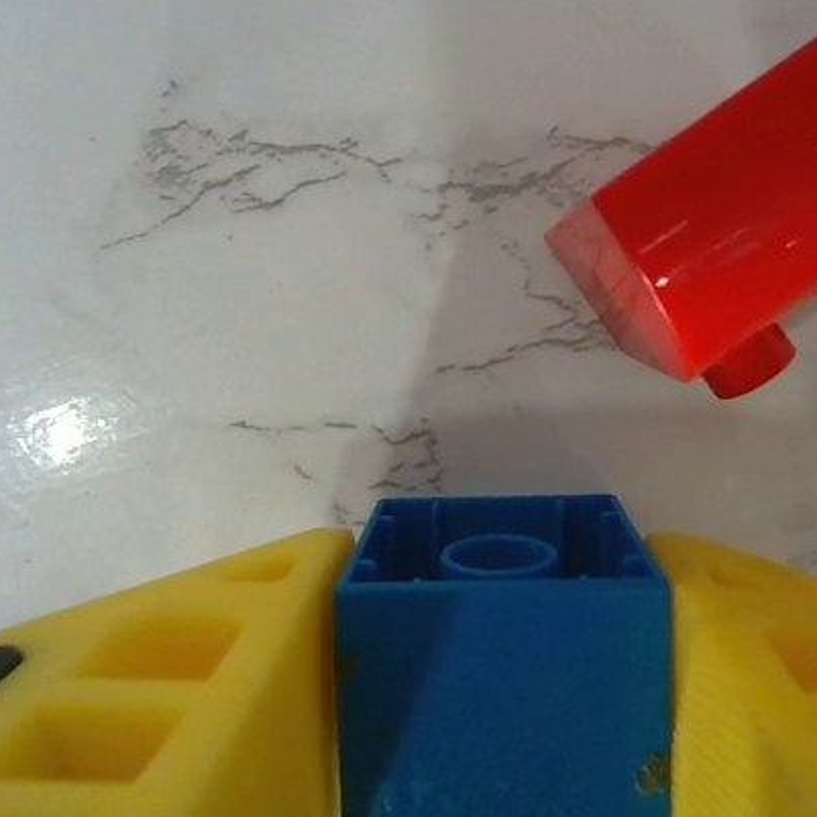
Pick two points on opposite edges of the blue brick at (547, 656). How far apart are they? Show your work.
Actual span ≈ 3.1 cm
Edge pixels: (339, 656), (669, 656)
Span in pixels = 669 - 339 = 330 px
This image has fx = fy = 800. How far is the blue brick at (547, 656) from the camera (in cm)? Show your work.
Depth = focal length * actual span / span in pixels = 800 * 3.1 / 330 = 7.5 cm
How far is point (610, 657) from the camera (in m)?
0.07
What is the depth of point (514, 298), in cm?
10.4
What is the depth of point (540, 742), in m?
0.07
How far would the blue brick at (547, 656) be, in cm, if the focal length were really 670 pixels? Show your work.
Depth = focal length * actual span / span in pixels = 670 * 3.1 / 330 = 6.3 cm
